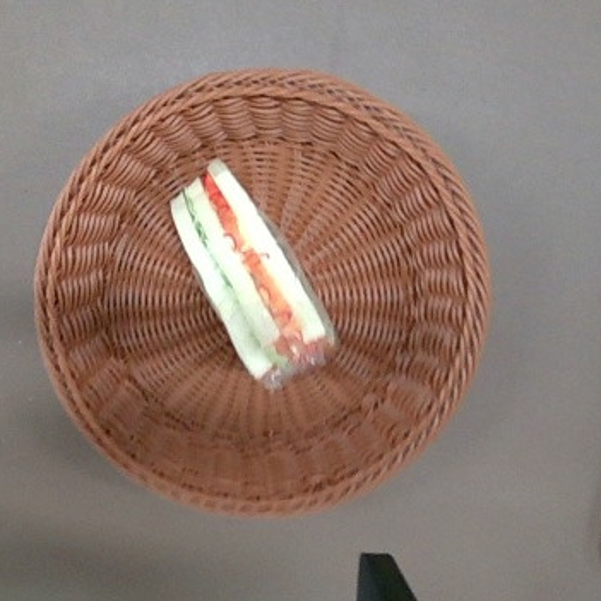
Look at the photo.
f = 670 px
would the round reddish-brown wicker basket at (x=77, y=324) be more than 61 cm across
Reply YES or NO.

NO

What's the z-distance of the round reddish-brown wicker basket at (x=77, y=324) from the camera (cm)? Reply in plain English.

Looking through the camera, the round reddish-brown wicker basket at (x=77, y=324) is about 45 cm away.

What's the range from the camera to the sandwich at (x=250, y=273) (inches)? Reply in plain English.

In this image, the depth of the sandwich at (x=250, y=273) is roughly 15 in.

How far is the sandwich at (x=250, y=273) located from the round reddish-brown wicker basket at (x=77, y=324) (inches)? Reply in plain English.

A string stretched from the sandwich at (x=250, y=273) to the round reddish-brown wicker basket at (x=77, y=324) would measure 5 in.

